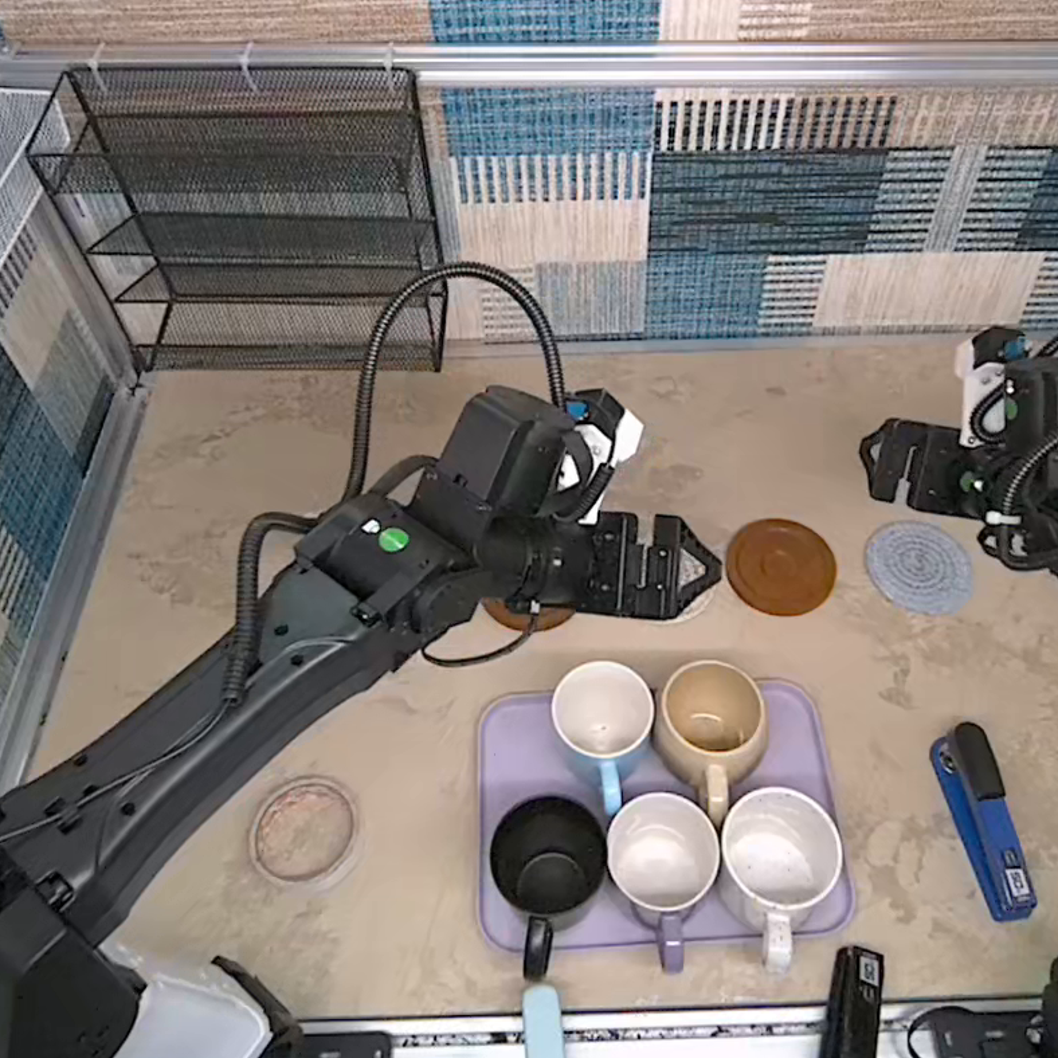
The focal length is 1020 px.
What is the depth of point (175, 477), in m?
1.125
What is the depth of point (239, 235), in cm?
112.6
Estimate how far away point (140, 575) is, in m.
1.037
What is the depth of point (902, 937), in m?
0.814
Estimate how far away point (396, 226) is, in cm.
113.3
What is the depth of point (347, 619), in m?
0.497
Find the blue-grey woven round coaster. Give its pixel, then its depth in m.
(919, 565), 1.026 m
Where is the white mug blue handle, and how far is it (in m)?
(599, 710), 0.888 m
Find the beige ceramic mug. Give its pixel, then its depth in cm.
(710, 724), 91.4 cm
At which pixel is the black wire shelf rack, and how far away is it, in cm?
(281, 226), 113.3 cm
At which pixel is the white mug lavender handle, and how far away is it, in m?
(663, 850), 0.837 m
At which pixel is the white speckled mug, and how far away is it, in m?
(782, 845), 0.844 m
